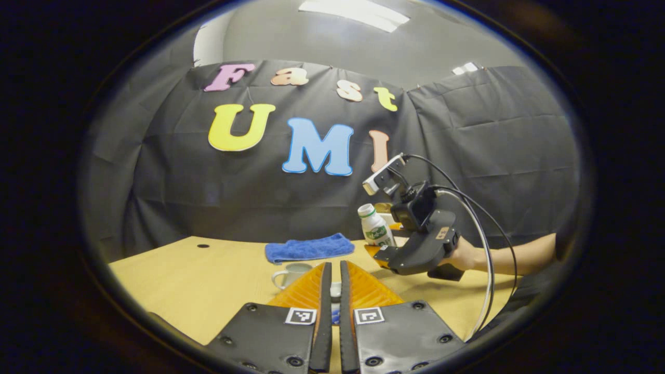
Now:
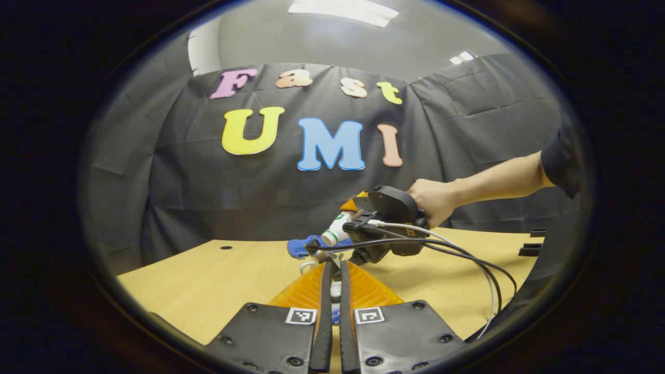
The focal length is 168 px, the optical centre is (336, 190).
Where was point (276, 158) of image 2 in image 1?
[261, 157]
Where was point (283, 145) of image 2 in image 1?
[270, 144]
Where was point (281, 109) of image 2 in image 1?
[273, 107]
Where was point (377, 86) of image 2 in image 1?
[374, 91]
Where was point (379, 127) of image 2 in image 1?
[371, 132]
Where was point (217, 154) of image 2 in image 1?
[202, 148]
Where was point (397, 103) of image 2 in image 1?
[391, 110]
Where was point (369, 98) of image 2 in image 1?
[364, 102]
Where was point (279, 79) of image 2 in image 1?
[275, 76]
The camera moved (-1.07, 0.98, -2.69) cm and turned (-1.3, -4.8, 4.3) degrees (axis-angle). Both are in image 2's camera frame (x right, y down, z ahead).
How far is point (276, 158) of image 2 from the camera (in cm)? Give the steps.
Match in image 1: (261, 157)
Lens distortion: too large to triangulate
Estimated depth ≈ 77.2 cm
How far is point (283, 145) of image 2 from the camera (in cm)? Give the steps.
Match in image 1: (270, 144)
Lens distortion: too large to triangulate
Estimated depth ≈ 78.3 cm
